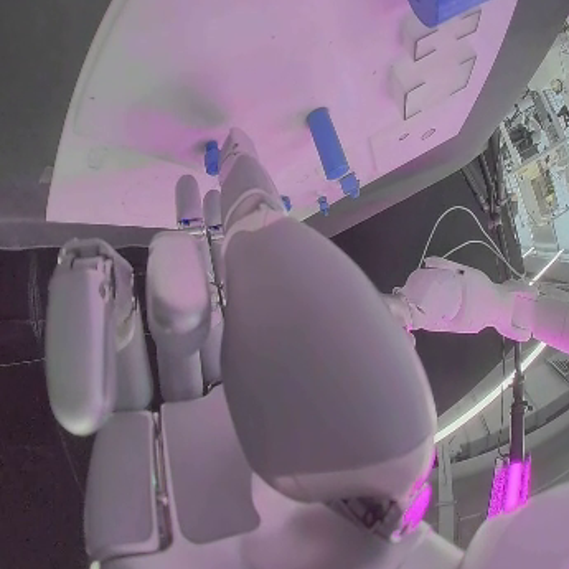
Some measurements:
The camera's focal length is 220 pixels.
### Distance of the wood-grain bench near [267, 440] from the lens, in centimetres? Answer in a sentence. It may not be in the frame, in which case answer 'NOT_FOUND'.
NOT_FOUND

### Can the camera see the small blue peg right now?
yep

